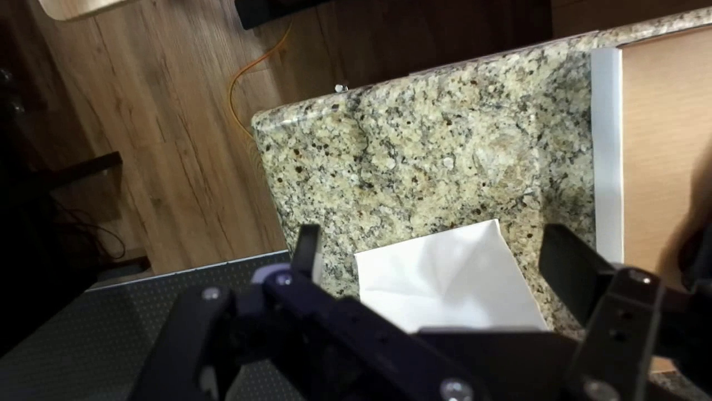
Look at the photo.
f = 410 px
In this photo, of the spot at (573, 312) and the spot at (619, 108), the more distant one is the spot at (619, 108).
The spot at (480, 25) lies at roughly 115.2 centimeters from the camera.
Measured from the camera, the farther of the spot at (653, 347) and the spot at (129, 209) is the spot at (129, 209).
Looking through the camera, the spot at (9, 42) is about 119.7 centimeters away.
The spot at (557, 45) appears at a camera distance of 36.4 centimeters.
